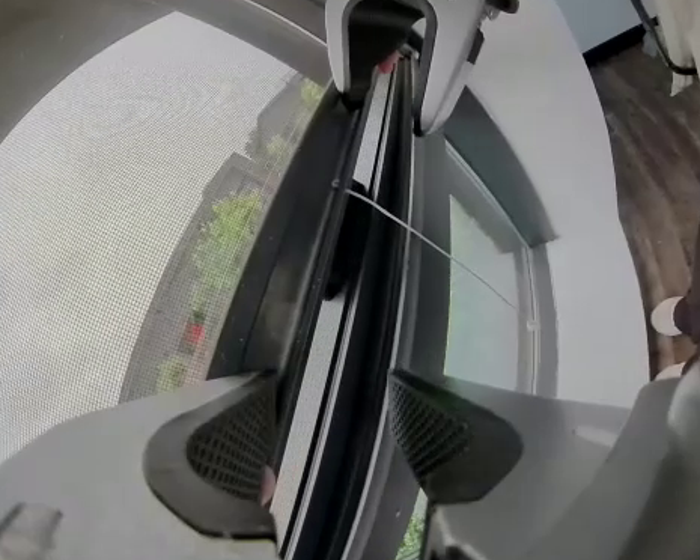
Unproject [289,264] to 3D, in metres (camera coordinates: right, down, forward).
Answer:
(-0.027, -0.007, 0.098)

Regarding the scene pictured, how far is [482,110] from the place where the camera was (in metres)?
0.415

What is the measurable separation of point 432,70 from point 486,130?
0.556 m

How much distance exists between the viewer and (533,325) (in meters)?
0.723

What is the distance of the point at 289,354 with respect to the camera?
0.093 meters

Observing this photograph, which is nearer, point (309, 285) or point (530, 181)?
point (309, 285)

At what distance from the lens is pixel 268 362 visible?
0.089 metres

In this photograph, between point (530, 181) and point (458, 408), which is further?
point (530, 181)

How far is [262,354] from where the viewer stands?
88 millimetres

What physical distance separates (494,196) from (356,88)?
67.9 centimetres

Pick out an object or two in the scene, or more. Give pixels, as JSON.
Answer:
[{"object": "bar", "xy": [356, 274]}]

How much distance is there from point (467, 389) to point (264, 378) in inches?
2.89

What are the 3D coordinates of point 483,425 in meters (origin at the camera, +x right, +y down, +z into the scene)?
(0.037, 0.040, 0.054)

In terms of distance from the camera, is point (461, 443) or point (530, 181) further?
point (530, 181)

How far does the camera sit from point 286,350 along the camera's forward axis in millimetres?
93

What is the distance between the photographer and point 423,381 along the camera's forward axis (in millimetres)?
87

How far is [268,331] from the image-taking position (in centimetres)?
9.1
